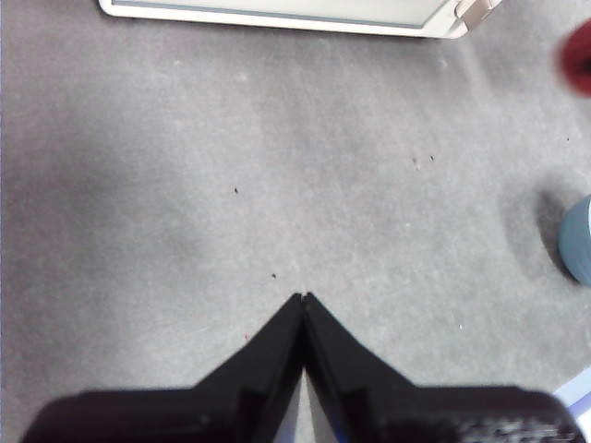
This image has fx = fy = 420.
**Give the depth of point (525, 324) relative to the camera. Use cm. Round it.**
42 centimeters.

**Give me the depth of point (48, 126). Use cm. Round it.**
29 centimeters.

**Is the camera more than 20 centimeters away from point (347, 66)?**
Yes.

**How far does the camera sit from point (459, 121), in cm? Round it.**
47 centimeters.

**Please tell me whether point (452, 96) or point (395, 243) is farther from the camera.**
Point (452, 96).

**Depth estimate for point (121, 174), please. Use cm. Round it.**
30 centimeters.

